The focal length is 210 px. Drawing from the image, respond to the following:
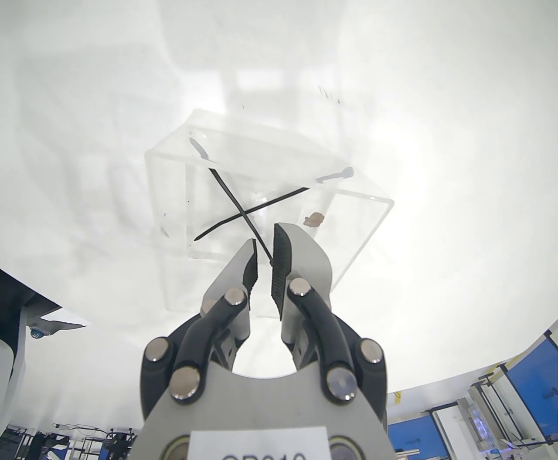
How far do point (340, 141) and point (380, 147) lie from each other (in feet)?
0.080

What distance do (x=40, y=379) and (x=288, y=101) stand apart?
8.162ft

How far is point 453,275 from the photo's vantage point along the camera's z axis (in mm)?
192

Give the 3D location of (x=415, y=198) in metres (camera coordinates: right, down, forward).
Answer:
(0.101, -0.023, 0.136)

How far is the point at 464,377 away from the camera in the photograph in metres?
2.650

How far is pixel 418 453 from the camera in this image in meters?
2.608

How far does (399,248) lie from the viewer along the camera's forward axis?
16.6 centimetres

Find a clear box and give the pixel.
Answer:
(171, 205)

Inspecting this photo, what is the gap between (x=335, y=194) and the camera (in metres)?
0.133

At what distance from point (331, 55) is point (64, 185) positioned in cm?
16.0

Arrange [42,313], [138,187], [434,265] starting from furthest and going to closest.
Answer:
1. [42,313]
2. [434,265]
3. [138,187]

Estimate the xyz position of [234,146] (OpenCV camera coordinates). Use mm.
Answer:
(-18, -45, 111)

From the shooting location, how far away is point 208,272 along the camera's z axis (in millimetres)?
174

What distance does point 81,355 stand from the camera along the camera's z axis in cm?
128.7

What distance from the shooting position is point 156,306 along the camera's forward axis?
0.200m

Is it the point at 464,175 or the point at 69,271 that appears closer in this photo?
the point at 464,175

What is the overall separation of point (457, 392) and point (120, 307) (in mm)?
4728

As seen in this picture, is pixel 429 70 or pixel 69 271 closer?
pixel 429 70
